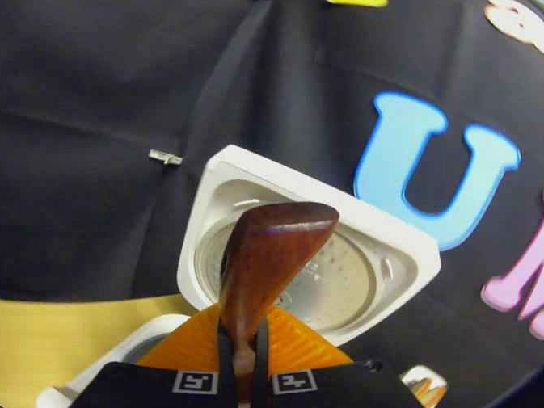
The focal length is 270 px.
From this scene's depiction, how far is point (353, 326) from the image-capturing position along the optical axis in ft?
0.754

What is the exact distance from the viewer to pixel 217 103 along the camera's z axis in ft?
1.963

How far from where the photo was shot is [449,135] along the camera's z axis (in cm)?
42.8

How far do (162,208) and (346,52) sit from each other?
67.1 centimetres

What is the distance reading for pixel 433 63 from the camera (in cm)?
41.8

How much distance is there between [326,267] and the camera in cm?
22.5

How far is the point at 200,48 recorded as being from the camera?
583 millimetres

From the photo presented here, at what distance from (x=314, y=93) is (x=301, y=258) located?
54.4cm

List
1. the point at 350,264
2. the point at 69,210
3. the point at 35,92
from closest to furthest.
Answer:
1. the point at 350,264
2. the point at 35,92
3. the point at 69,210

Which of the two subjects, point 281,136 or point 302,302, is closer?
point 302,302

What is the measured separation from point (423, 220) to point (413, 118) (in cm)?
24.0

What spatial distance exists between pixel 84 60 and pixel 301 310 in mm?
838

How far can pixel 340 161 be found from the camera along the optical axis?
53.7 cm

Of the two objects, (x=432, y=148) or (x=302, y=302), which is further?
(x=432, y=148)

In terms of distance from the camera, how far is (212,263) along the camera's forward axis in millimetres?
262

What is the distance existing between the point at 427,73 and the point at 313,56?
275mm

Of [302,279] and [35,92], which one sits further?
[35,92]

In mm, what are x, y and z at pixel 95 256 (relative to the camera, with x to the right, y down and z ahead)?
(-652, 241, 791)

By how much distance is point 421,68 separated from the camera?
1.423ft

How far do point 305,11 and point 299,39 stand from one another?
114mm

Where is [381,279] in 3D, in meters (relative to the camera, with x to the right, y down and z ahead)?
(0.101, 0.079, 0.211)

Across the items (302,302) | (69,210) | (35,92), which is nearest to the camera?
(302,302)

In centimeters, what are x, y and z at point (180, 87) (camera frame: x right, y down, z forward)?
(-24.9, -36.8, 62.0)
